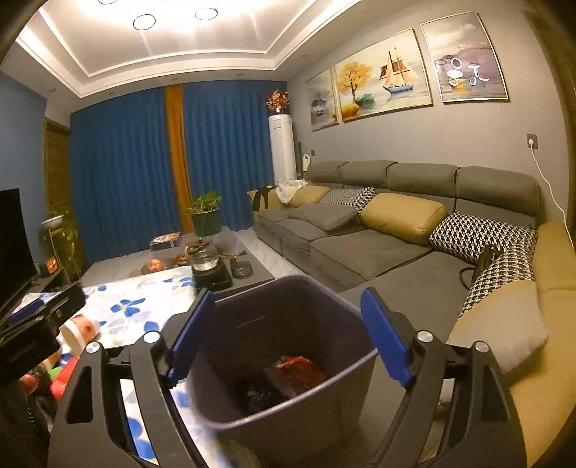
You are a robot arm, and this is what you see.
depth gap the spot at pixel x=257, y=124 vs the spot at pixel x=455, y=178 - 2.06 meters
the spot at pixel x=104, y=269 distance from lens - 2.30 meters
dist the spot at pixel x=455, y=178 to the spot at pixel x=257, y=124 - 2.97 meters
